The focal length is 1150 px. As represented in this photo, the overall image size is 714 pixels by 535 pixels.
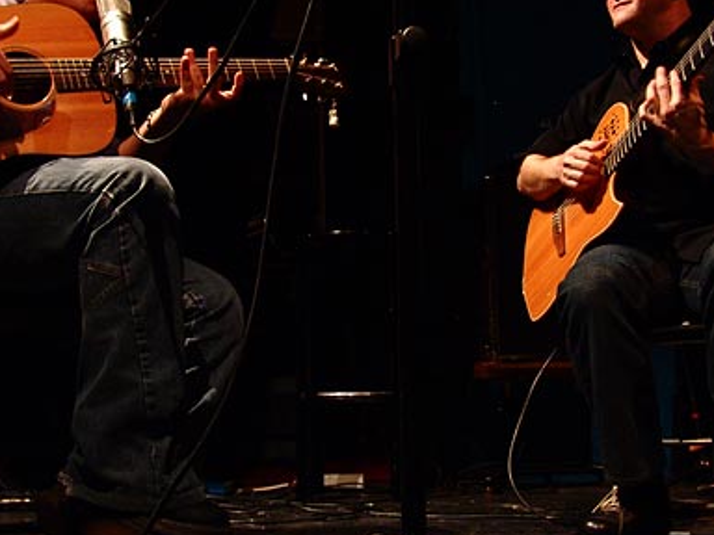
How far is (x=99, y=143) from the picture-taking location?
6.79 feet

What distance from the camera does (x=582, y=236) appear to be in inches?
102

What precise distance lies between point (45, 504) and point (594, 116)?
1552 millimetres

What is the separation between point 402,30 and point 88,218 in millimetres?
732

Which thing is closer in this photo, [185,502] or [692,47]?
[185,502]

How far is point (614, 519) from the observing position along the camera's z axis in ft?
7.21

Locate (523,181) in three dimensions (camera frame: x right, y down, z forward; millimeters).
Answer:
(399, -208, 2761)

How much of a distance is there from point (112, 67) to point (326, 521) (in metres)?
1.42

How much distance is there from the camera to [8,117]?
1.98 metres

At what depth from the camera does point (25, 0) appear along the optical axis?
7.43 ft

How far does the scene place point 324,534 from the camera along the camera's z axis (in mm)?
2527

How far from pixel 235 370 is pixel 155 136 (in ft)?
2.21

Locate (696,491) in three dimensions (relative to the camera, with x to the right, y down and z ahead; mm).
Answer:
(1031, 680, 3556)

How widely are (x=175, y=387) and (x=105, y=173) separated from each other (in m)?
0.37

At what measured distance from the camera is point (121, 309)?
188 centimetres

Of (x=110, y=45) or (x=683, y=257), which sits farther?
(x=683, y=257)

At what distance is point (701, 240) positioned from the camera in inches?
94.6

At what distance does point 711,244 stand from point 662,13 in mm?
671

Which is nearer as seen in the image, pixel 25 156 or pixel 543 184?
pixel 25 156

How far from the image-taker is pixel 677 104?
7.27ft

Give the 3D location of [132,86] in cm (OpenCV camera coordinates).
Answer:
(-36, -29, 180)
